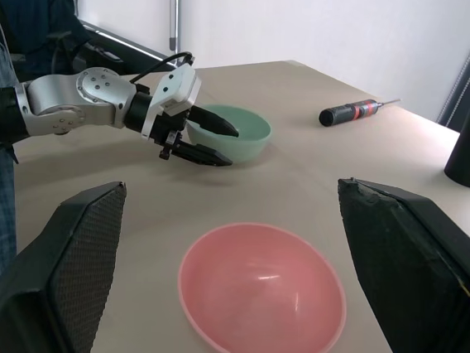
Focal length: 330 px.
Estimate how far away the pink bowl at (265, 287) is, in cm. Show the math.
Actual size ~ 13.5 cm
Opposite edges: (179, 287), (342, 287)
Size in the image = 342 - 179 = 163 px
Distance = focal length * actual size / size in the image = 330 * 13.5 / 163 = 27.3 cm
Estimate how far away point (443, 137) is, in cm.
61.0
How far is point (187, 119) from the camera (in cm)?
43.6
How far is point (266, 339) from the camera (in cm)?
26.3
